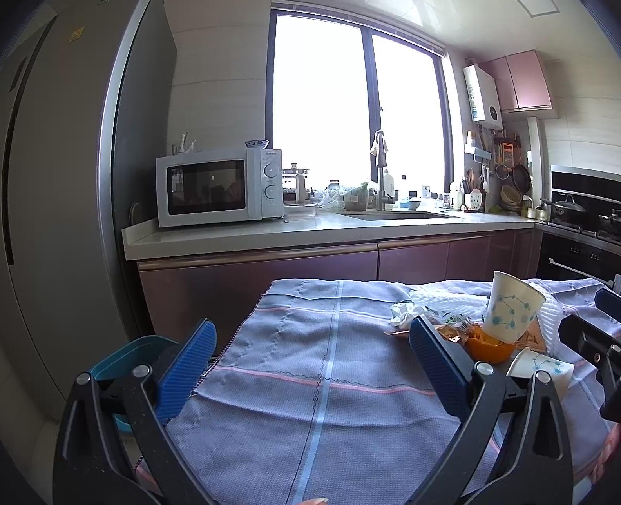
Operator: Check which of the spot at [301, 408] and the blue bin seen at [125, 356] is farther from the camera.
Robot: Probably the blue bin seen at [125, 356].
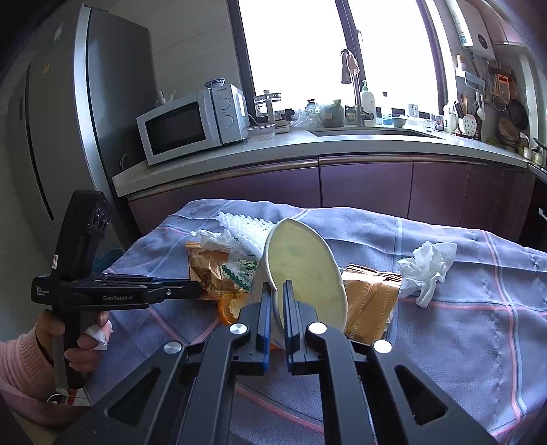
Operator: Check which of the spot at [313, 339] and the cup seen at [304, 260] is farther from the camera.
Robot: Probably the cup seen at [304, 260].
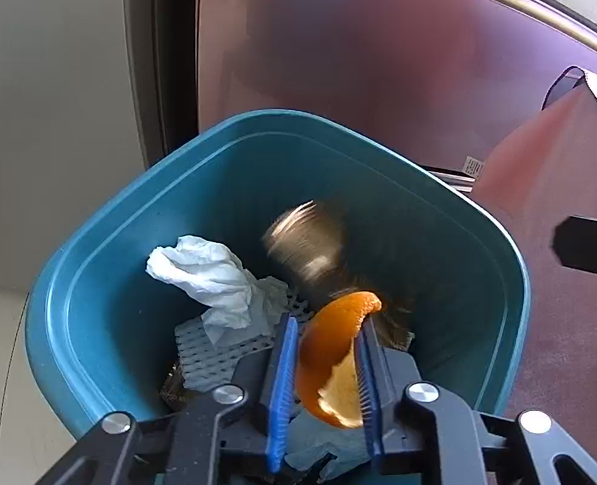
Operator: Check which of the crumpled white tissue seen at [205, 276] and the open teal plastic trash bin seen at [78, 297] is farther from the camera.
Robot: Probably the crumpled white tissue.
